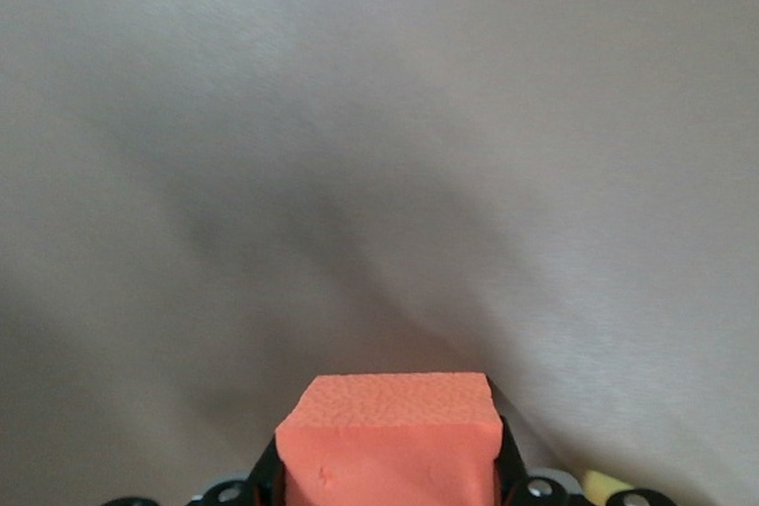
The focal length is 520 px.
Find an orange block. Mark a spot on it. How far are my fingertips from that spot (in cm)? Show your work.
Where the fingertips would meet: pixel (396, 438), depth: about 16.4 cm
Orange block: pixel (388, 455), depth: about 12.8 cm
Ahead = object depth - fingertip depth = 12.8 - 16.4 = -3.6 cm
Right of the fingertips: about 0.0 cm
Down from the fingertips: about -0.9 cm
Distance = sqrt(ahead^2 + right^2 + down^2) = sqrt((-3.6)^2 + 0.0^2 + (-0.9)^2) = 3.7 cm
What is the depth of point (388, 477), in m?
0.127
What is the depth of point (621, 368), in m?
0.184
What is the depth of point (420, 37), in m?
0.189
